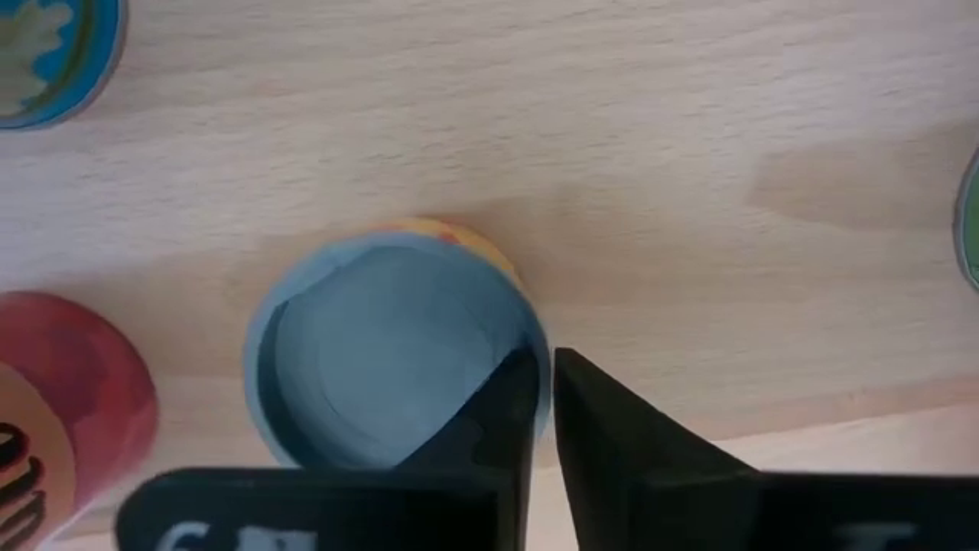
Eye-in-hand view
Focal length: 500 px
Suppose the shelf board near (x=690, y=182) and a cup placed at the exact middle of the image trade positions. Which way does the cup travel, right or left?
right
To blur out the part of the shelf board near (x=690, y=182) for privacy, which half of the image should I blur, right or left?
right
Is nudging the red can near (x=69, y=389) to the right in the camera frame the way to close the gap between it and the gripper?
yes
